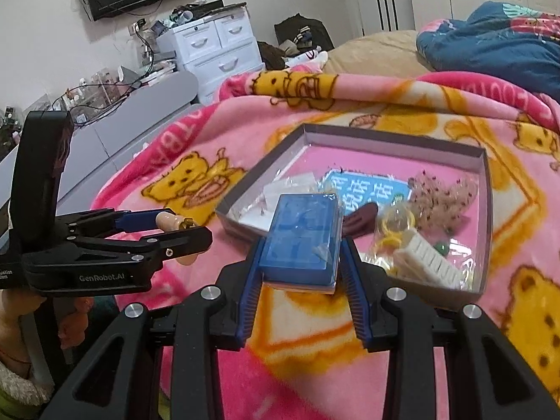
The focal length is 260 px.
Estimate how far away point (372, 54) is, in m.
0.95
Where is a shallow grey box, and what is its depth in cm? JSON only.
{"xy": [440, 152], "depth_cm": 34.2}
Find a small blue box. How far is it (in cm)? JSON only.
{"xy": [299, 259], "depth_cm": 10.1}
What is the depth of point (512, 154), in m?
0.32
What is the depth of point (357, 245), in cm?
27.3
